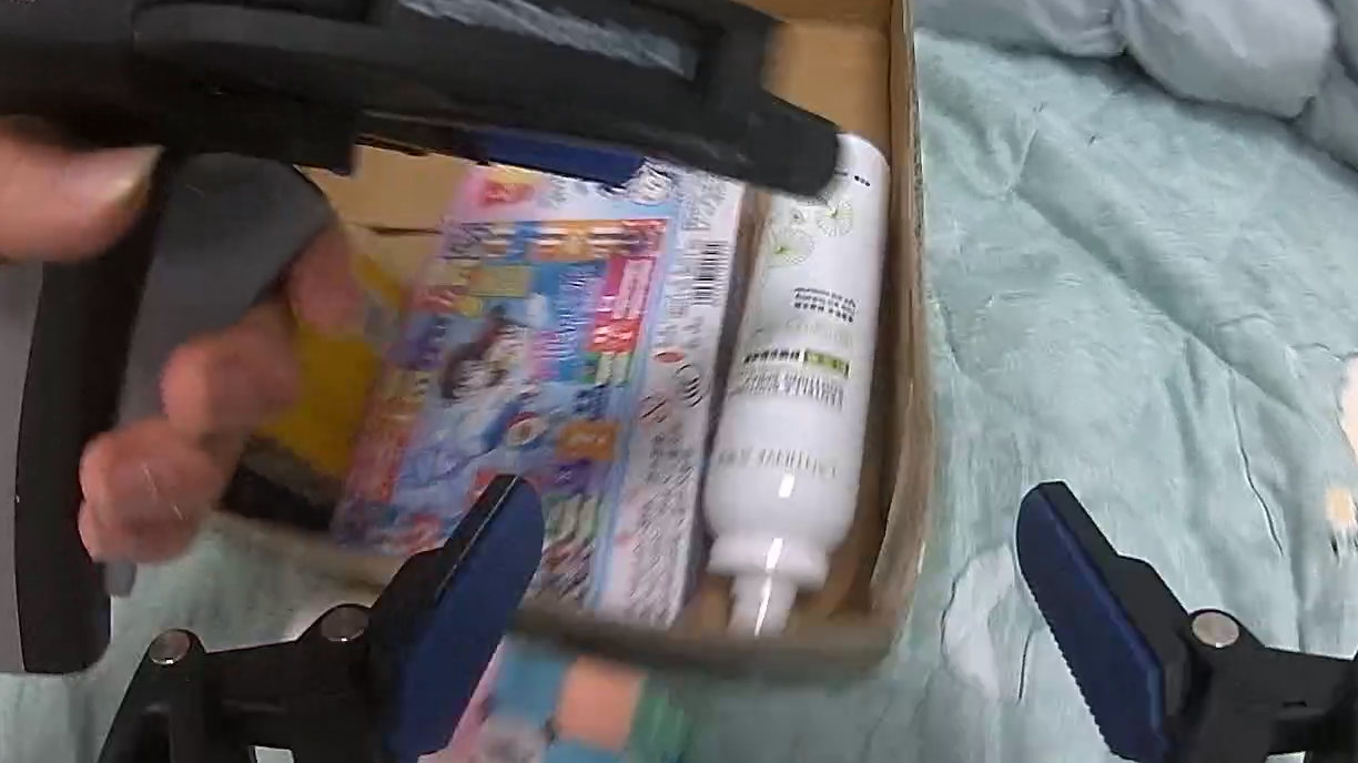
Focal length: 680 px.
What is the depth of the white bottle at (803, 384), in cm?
20.7
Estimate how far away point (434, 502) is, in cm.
18.6
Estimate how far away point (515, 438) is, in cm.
20.0
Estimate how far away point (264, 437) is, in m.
0.165
